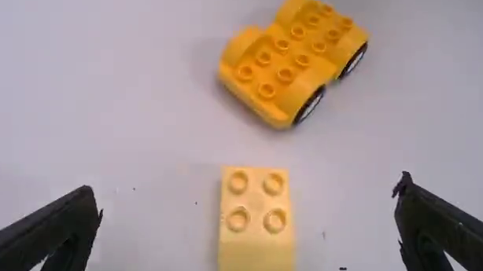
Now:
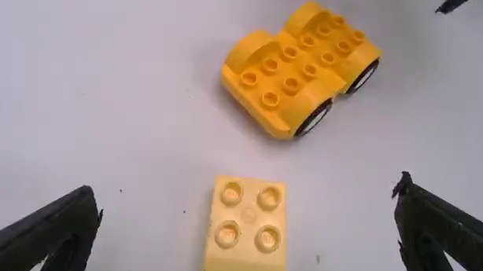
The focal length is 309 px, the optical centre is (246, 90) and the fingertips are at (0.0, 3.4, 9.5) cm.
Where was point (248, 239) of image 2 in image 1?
[258, 222]
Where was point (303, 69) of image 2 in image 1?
[295, 59]
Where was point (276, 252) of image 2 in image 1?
[284, 232]
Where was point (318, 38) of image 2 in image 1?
[307, 29]
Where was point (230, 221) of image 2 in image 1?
[240, 207]
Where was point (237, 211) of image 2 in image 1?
[245, 198]
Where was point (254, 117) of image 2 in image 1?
[253, 109]
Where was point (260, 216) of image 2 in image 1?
[267, 201]
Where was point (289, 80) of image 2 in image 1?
[283, 71]
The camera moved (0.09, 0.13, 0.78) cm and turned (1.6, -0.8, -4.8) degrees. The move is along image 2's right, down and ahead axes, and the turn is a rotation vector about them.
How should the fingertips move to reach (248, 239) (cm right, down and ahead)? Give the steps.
Match in image 1: (258, 222)
Lens distortion: small
Without the rotation = (258, 222) rotated by (-1.6, 0.8, 4.8) degrees = (251, 233)
Parallax in y = 233 - 239 = -6 px, too small to triangulate
Estimated depth ≈ 12.1 cm
Right of the camera = (x - centre x) × depth / focal length = (248 - 246) × 12.1 / 309 = 0.1 cm
Down from the camera = (y - centre y) × depth / focal length = (239 - 90) × 12.1 / 309 = 5.8 cm
From the fingertips = (right, down, depth) - fingertips = (0.1, 5.8, 12.1) - (0.0, 3.4, 9.5) = (0.1, 2.4, 2.6) cm
Would the fingertips close on that exact spot? no
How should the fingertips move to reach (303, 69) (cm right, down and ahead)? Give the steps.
Match in image 1: (295, 59)
Lens distortion: small
Without the rotation = (295, 59) rotated by (-1.6, 0.8, 4.8) degrees = (301, 72)
Parallax in y = 72 - 69 = 3 px, too small to triangulate
Estimated depth ≈ 17.1 cm
Right of the camera = (x - centre x) × depth / focal length = (303 - 246) × 17.1 / 309 = 3.2 cm
Down from the camera = (y - centre y) × depth / focal length = (69 - 90) × 17.1 / 309 = -1.2 cm
From the fingertips = (right, down, depth) - fingertips = (3.2, -1.2, 17.1) - (0.0, 3.4, 9.5) = (3.2, -4.6, 7.6) cm
Would the fingertips close on that exact spot? no
